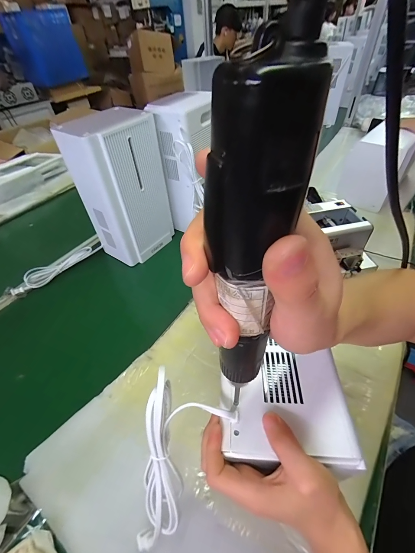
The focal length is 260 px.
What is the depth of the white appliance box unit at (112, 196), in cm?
69.1
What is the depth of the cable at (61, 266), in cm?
73.3
